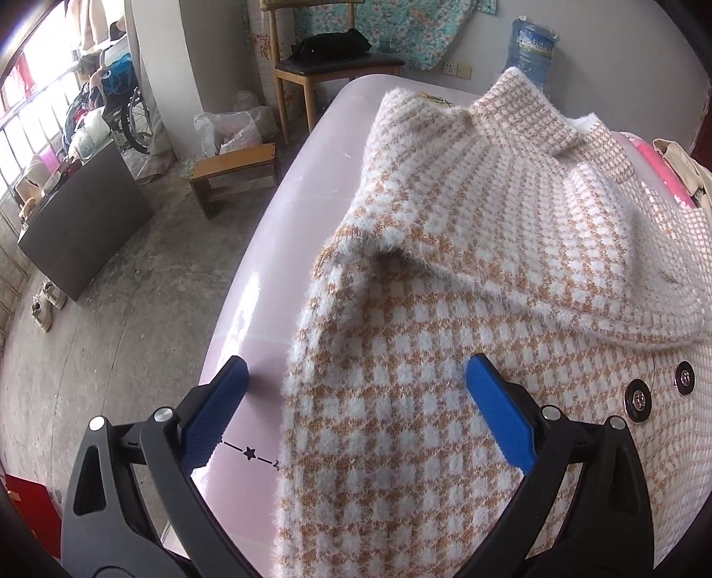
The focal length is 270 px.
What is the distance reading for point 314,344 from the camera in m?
0.10

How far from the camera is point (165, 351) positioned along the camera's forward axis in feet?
1.96

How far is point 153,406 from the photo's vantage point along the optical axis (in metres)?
0.51

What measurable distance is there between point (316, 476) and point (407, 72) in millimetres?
1679

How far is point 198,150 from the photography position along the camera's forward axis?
106.1 cm

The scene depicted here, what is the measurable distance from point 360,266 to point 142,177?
159.2cm

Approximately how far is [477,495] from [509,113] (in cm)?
33.3

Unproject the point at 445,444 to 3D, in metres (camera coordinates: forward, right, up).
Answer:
(0.090, 0.034, -0.063)

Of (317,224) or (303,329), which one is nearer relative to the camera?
(303,329)

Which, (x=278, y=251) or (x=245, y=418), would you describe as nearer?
(x=245, y=418)

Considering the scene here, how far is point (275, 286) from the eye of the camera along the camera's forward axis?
139 millimetres

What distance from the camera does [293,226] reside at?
0.534 ft

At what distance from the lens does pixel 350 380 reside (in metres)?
0.10

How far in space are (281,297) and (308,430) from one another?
0.07m

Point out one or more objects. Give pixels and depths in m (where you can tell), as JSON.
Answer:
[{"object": "pale pink bed", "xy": [285, 249], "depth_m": 0.152}, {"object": "coat", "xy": [467, 276]}]

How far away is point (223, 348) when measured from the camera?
12.5 cm

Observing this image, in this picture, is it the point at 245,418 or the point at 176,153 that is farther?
the point at 176,153

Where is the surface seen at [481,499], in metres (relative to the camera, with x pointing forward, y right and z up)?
(0.075, 0.049, -0.085)
